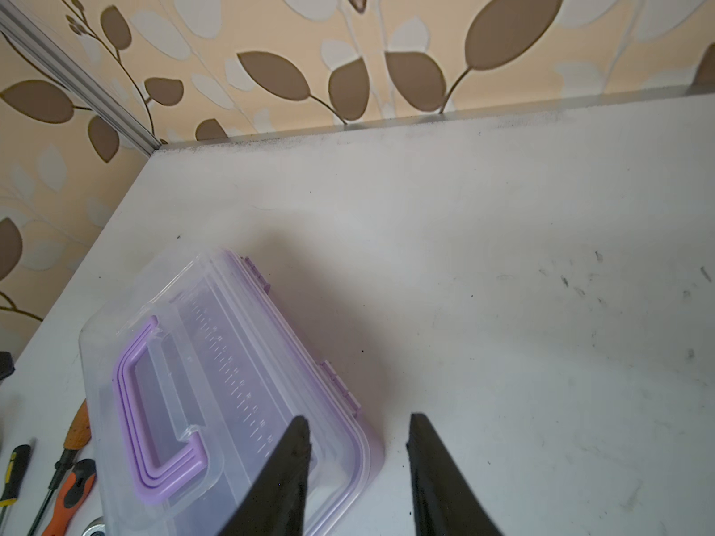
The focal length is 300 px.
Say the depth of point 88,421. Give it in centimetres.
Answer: 37.8 centimetres
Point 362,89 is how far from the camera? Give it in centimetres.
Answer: 45.1 centimetres
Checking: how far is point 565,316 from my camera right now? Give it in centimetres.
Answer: 26.5 centimetres
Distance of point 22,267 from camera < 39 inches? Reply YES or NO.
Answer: YES
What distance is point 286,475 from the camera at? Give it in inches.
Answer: 2.7 inches
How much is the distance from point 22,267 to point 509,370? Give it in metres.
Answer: 0.815 metres
